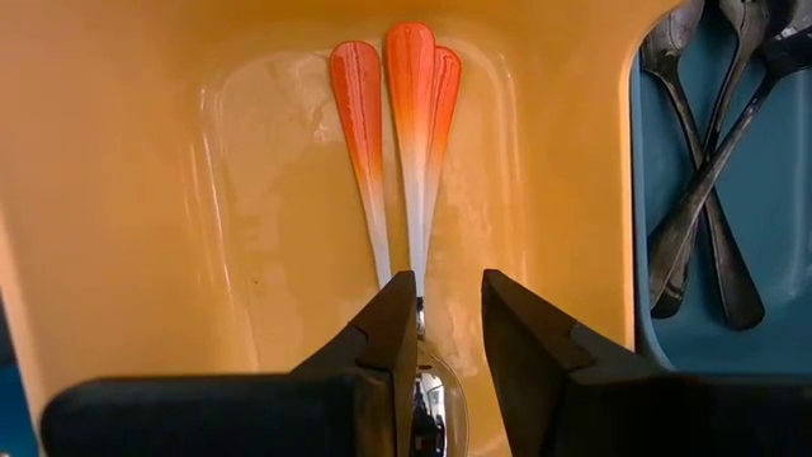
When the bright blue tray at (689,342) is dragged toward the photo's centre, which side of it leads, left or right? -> Left
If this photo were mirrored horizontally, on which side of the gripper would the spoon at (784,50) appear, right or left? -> Left
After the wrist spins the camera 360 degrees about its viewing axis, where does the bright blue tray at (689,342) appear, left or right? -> Right
